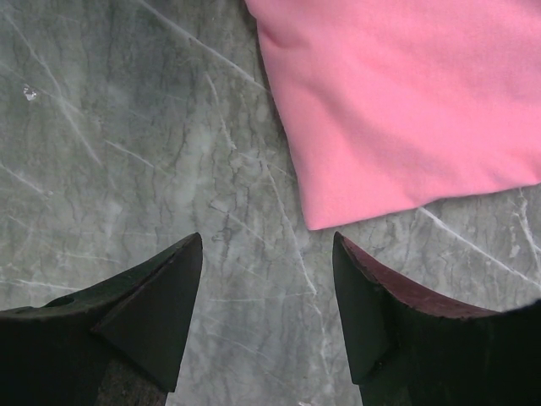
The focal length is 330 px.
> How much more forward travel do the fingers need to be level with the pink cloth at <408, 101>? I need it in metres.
Roughly 0.091 metres.
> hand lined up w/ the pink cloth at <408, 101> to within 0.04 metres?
Nope.
